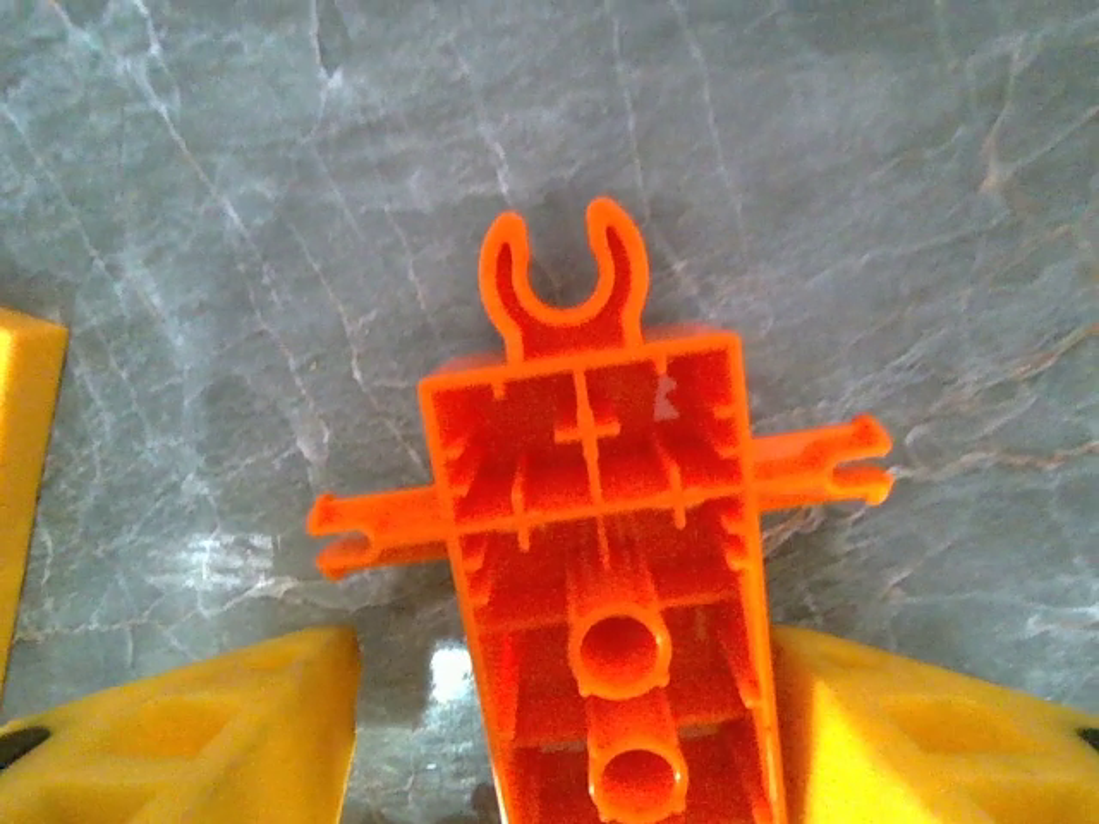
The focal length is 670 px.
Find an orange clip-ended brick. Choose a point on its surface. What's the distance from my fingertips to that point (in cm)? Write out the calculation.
Where the fingertips would meet: pixel (559, 658), depth ≈ 9.3 cm
Orange clip-ended brick: pixel (605, 484), depth ≈ 7.0 cm
Forward = object depth - fingertip depth = 7.0 - 9.3 = -2.3 cm
Right of the fingertips ≈ 0.5 cm
Down from the fingertips ≈ -2.7 cm
Straight-line distance = sqrt(forward^2 + right^2 + down^2) = sqrt((-2.3)^2 + 0.5^2 + (-2.7)^2) = 3.6 cm
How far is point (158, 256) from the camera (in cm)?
8.5
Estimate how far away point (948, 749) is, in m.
0.072
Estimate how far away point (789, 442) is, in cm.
7.6
